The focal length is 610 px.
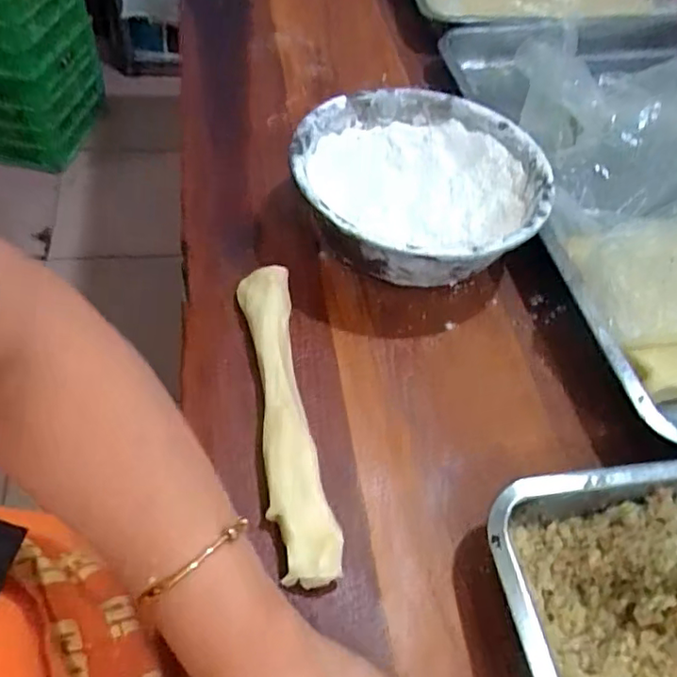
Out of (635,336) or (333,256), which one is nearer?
(635,336)

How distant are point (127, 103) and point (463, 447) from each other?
1.67 m

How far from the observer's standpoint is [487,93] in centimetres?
79.8

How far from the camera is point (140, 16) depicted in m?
1.82

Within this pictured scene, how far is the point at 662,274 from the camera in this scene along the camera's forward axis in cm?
49.0

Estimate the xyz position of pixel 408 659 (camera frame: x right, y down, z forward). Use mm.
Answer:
(42, 190, 358)

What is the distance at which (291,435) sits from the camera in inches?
16.23

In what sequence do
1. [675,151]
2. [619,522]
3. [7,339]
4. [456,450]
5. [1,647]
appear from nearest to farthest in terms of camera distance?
1. [7,339]
2. [1,647]
3. [619,522]
4. [456,450]
5. [675,151]

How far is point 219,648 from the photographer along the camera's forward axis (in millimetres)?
289

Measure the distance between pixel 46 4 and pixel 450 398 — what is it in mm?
1518

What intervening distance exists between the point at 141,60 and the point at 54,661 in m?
2.08

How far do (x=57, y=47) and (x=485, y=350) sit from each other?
4.980 ft

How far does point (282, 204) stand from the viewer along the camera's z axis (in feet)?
1.88

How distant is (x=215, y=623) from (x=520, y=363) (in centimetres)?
32.2

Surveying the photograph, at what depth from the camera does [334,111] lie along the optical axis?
0.56 m

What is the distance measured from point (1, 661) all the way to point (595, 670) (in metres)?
0.32

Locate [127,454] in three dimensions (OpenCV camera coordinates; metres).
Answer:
(-0.097, 0.053, 0.278)

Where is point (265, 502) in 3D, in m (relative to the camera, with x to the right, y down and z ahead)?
(-0.048, 0.107, 0.398)

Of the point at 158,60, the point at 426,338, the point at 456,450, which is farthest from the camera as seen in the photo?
the point at 158,60

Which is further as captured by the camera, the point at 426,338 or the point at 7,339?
the point at 426,338

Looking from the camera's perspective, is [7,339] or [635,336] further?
[635,336]

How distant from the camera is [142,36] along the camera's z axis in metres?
1.91

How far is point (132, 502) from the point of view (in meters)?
0.28
